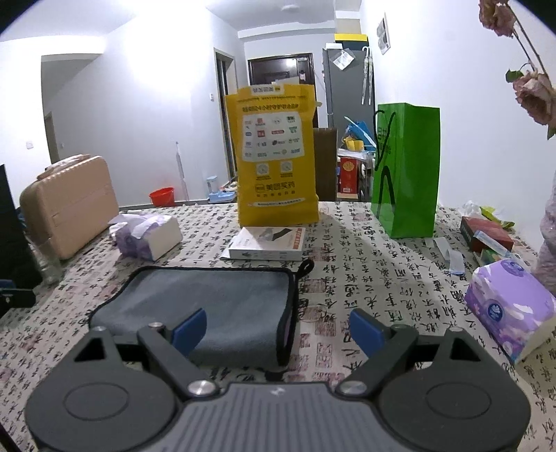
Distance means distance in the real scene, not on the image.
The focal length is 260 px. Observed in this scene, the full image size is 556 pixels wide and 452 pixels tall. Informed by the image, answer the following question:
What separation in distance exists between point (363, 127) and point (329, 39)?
8.075ft

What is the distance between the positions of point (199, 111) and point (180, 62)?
2.159ft

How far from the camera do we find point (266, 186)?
1.662 feet

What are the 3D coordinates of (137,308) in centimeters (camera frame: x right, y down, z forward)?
(-20.9, 8.5, 33.4)

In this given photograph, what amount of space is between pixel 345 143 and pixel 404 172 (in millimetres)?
2292

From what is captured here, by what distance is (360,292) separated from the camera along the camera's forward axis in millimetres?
363

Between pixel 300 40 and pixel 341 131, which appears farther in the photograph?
pixel 300 40

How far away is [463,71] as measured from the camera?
0.59m

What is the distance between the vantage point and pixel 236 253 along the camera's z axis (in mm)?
464

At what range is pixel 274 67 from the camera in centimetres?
377.3

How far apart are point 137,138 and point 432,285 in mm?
3321

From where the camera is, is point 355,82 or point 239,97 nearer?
point 239,97

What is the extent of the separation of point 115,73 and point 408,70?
325.8 cm

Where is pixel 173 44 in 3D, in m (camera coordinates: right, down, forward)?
(-1.176, -2.308, 2.014)

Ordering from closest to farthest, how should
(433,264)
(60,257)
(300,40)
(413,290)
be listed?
(413,290)
(433,264)
(60,257)
(300,40)

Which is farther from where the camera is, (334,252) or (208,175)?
(208,175)

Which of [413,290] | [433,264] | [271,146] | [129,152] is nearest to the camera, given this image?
[413,290]

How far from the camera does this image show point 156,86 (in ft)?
7.44

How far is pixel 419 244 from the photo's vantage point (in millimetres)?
457

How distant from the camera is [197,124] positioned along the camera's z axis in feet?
8.48

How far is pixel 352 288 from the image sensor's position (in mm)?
369

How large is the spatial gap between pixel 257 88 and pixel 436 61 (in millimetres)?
1040

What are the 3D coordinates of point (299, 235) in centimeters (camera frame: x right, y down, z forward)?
(3.9, -3.0, 48.8)
